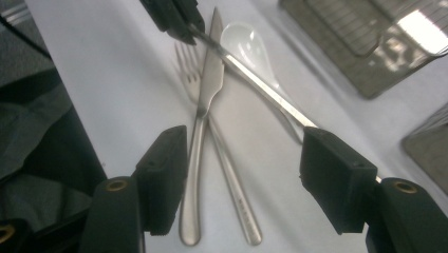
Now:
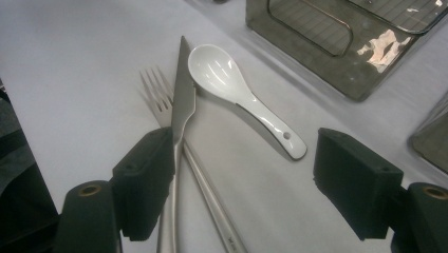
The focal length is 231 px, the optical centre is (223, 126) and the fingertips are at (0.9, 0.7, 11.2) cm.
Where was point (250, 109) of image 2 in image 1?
[271, 94]
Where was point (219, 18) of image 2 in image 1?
out of view
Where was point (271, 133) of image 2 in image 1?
[285, 117]
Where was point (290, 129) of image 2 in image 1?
[302, 116]
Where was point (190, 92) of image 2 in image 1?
[219, 69]
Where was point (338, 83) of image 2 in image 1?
[354, 78]
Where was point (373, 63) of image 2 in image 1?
[389, 67]
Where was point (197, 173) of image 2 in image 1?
[218, 144]
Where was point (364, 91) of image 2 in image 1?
[375, 90]
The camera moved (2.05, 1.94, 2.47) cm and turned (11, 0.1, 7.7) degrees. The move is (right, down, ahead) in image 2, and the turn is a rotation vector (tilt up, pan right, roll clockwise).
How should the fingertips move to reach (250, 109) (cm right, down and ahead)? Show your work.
In image 1: (271, 94)
Lens distortion: small
Without the rotation = (271, 94) rotated by (-11, -0.1, -7.7) degrees = (268, 132)
Shift in y = 132 - 109 = 23 px
Pixels from centre = 132 - 126 = 6 px
Depth = (focal length * move down - pixels from centre * move ahead) / shift = (231 * 1.94 - 6 * 2.47) / 23 = (448.14 - 14.82) / 23 = 433.32 / 23 = 18.8 cm
Right of the camera = (x - centre x) * depth / focal length = (250 - 223) * 18.8 / 231 = 2.2 cm
Down from the camera = (y - centre y) * depth / focal length = (109 - 126) * 18.8 / 231 = -1.4 cm
Offset = (right, down, depth) - fingertips = (2.2, -1.4, 18.8) - (0.9, 0.7, 11.2) = (1.3, -2.1, 7.6) cm
Would the fingertips close on that exact spot? no
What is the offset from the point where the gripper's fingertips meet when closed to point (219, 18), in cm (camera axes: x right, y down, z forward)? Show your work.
In image 1: out of view, so can't triangulate
Depth ~ 26.8 cm
Right of the camera ~ -0.5 cm
Down from the camera ~ -12.7 cm
Offset = (right, down, depth) - fingertips = (-0.5, -12.7, 26.8) - (0.9, 0.7, 11.2) = (-1.4, -13.4, 15.6) cm
Would the fingertips close on that exact spot? no
